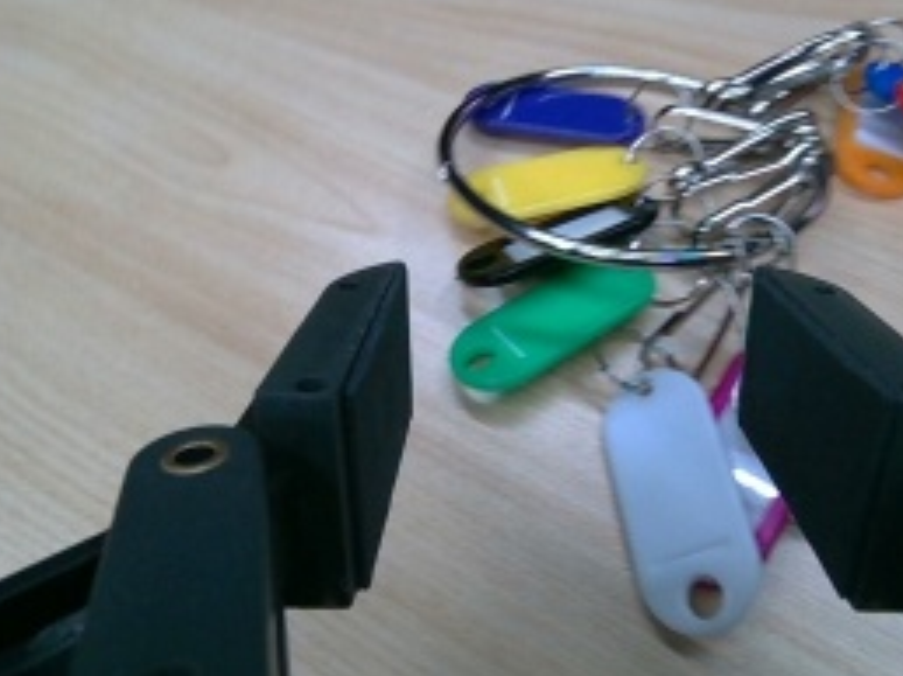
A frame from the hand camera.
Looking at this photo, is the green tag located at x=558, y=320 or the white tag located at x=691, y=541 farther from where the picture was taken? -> green tag
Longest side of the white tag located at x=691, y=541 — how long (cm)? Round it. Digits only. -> 5
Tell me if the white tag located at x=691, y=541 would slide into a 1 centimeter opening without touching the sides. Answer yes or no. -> No
